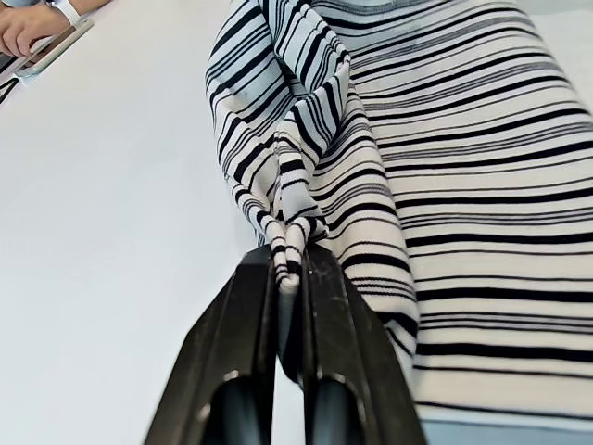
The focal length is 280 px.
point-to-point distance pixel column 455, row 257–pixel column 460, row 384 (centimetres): 4.4
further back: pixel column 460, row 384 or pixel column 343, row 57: pixel column 343, row 57
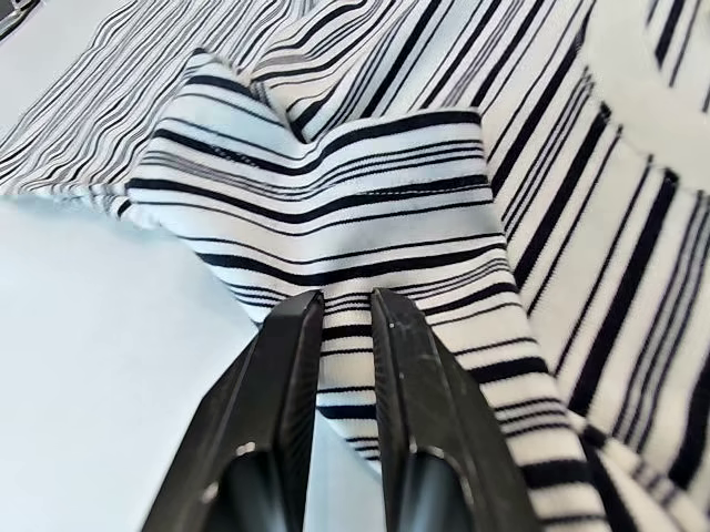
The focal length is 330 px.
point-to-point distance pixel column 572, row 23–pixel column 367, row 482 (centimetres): 18.1
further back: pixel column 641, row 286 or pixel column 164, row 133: pixel column 164, row 133
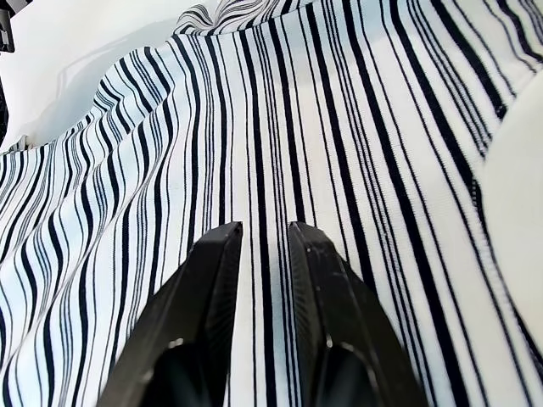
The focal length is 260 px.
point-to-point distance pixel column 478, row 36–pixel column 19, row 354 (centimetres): 32.4
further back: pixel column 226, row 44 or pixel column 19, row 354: pixel column 226, row 44
